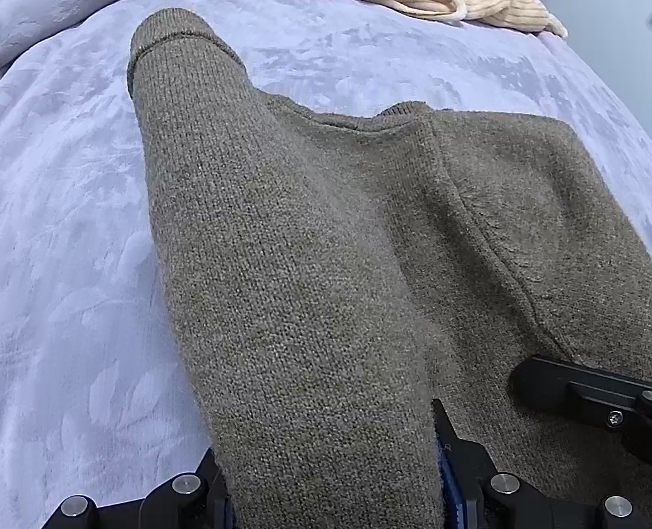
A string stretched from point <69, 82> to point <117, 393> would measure 311 mm.
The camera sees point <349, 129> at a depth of 178 mm.
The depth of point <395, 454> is 72 mm.
